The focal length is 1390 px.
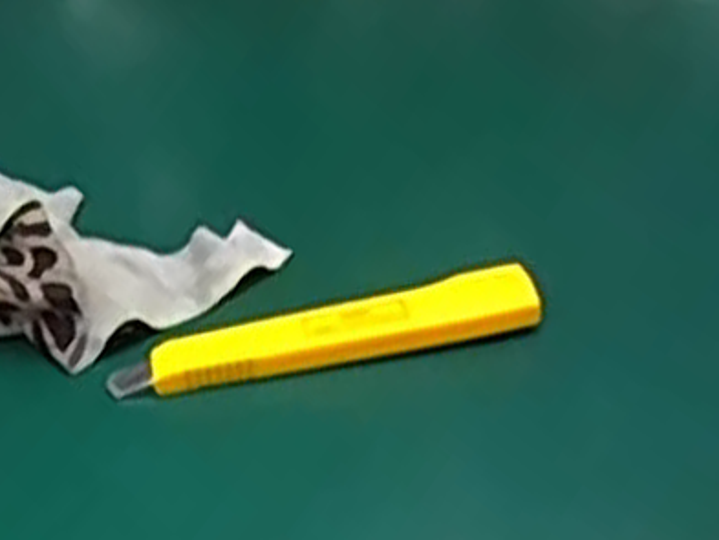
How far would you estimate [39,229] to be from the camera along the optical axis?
420 mm

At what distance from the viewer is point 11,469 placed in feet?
1.247

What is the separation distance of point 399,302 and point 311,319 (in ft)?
0.087

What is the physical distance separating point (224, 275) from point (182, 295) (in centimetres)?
1.5

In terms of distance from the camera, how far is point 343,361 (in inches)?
15.84

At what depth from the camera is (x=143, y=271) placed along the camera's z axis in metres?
0.440

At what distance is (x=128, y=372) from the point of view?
408 millimetres

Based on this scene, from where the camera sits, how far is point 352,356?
1.319 ft

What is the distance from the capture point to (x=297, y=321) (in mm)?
408

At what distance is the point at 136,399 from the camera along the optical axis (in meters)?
0.401

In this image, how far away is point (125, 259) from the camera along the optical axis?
44.3cm

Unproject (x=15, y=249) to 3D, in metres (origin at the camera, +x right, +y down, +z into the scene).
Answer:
(-0.107, -0.006, 0.427)

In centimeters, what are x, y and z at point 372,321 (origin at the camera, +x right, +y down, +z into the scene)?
(0.4, 1.5, 41.2)

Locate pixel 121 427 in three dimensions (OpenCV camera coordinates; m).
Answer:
(-0.068, 0.045, 0.392)
